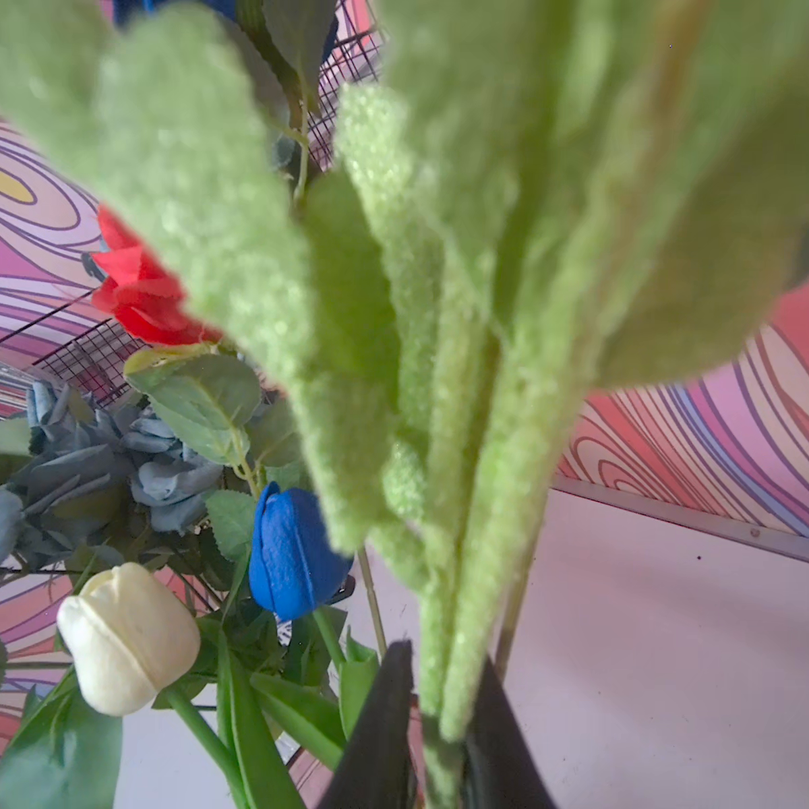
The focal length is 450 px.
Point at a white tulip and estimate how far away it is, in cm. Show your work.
Position in the image: (130, 633)
Edge pixels: (83, 587), (162, 688)
Span in the image = sqrt((162 - 83)^2 + (688 - 587)^2) = 128 px
Physical span ≈ 4.1 cm
Distance = focal length * physical span / span in the image = 450 * 4.1 / 128 = 14.4 cm
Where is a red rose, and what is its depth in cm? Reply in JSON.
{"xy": [139, 293], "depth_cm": 15.6}
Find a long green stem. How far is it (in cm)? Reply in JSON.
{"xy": [188, 712], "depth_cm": 17.0}
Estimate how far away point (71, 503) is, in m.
0.217
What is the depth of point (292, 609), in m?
0.161
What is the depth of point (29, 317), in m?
0.550
